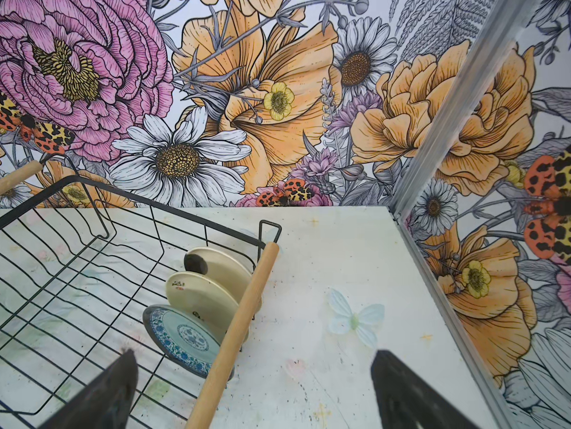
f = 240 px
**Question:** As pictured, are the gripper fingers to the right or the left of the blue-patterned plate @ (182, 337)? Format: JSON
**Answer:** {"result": "right"}

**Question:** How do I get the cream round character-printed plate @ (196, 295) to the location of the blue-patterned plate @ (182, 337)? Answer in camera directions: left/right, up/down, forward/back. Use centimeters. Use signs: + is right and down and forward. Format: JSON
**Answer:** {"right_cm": -2.2, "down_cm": 5.9, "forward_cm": 0.1}

